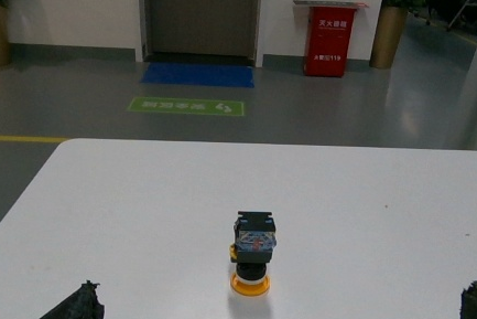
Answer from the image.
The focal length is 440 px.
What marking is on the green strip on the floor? It has pale writing on it, with a small symbol at one end.
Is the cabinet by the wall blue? No, the cabinet is red.
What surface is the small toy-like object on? A white tabletop.
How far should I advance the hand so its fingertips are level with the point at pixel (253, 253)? 0.240 meters
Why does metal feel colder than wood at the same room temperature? Metal conducts heat away from your skin faster than wood does.
